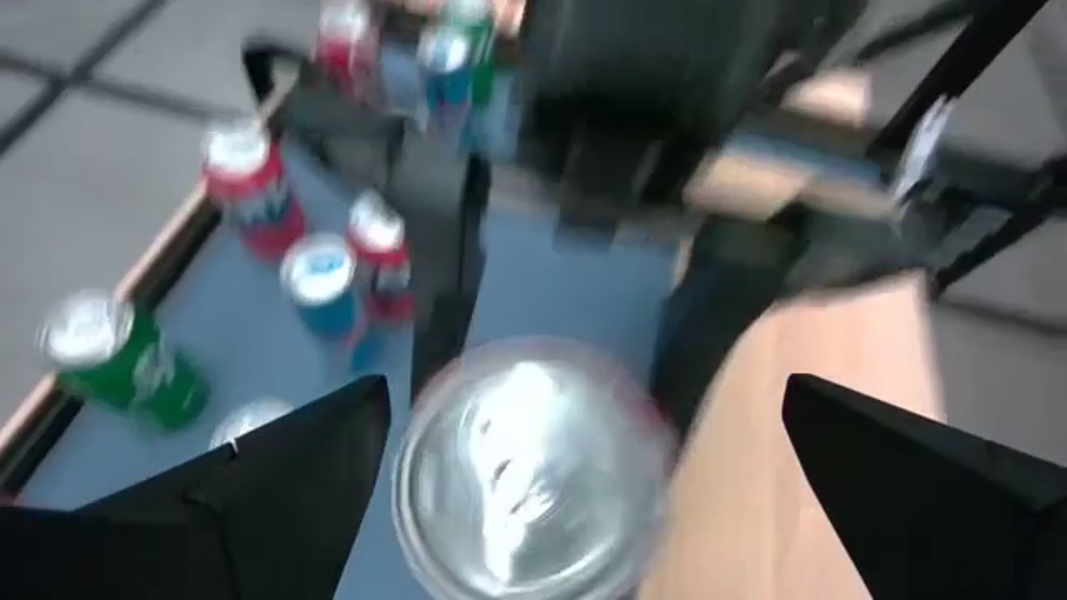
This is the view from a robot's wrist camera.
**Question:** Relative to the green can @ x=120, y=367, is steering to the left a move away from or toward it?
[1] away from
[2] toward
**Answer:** [2]

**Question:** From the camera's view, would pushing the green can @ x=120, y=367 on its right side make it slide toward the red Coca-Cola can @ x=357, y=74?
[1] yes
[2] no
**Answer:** [2]

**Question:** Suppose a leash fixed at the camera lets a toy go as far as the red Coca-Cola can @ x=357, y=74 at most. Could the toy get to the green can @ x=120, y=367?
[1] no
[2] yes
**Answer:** [2]

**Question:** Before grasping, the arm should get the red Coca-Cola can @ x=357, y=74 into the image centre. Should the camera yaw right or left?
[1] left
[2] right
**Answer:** [1]

